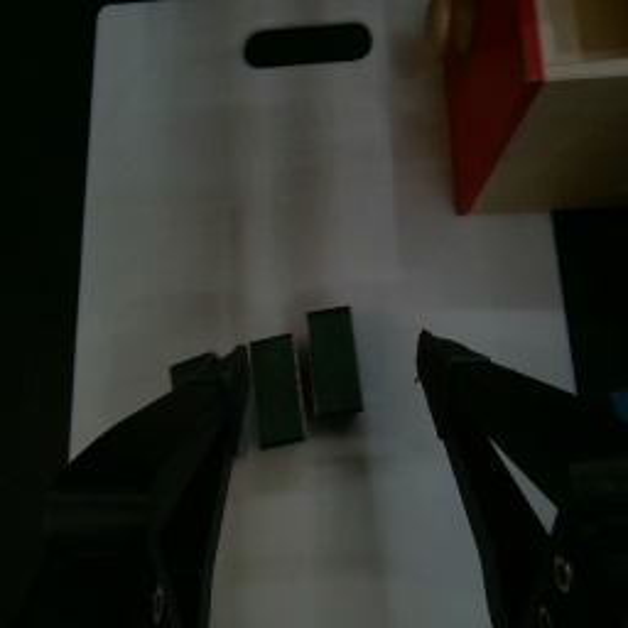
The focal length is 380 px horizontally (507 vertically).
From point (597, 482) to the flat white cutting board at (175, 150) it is 233 millimetres.
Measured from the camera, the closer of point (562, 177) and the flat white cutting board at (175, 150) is point (562, 177).
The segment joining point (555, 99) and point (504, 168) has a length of 39 millimetres.
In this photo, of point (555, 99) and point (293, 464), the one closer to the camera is point (555, 99).
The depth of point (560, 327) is 210 millimetres.
